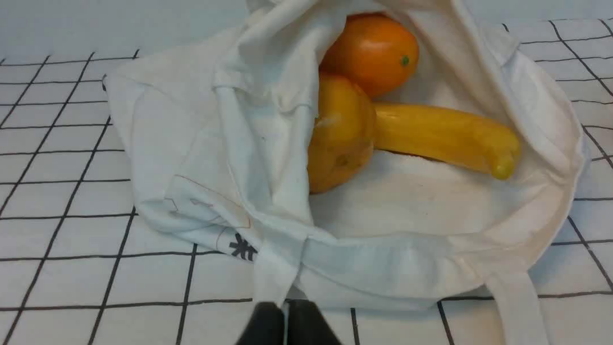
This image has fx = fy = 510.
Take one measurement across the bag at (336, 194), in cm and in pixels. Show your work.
Physical size ~ 26.1 cm
Edges: (131, 180), (568, 211)
Size in the image = sqrt((568 - 131)**2 + (211 - 180)**2) = 438 px
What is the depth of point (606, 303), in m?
0.29
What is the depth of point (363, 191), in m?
0.36
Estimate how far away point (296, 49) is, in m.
0.29
